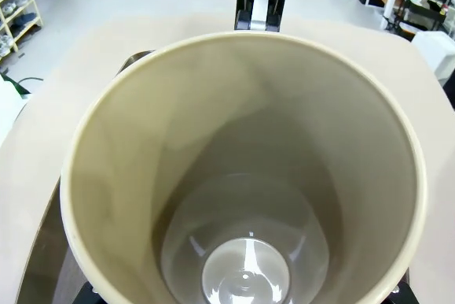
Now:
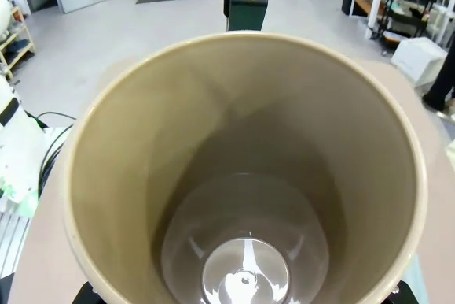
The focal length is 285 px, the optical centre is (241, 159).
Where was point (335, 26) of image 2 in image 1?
[351, 14]
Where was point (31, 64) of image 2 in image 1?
[37, 38]
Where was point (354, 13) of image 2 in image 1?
[370, 3]
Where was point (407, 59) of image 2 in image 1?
[423, 51]
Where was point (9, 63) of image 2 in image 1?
[14, 36]
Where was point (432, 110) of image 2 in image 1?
hidden
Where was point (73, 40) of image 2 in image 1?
[81, 15]
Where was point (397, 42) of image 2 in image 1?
[412, 34]
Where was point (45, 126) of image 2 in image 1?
[27, 92]
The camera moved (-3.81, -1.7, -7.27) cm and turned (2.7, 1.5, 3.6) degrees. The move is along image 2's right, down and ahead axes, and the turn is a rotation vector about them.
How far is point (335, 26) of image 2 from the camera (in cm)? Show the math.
Match in image 1: (351, 14)
Lens distortion: too large to triangulate
Depth ≈ 251.4 cm
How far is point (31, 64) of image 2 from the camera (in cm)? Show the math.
Match in image 1: (37, 38)
Lens distortion: too large to triangulate
Depth ≈ 219.1 cm
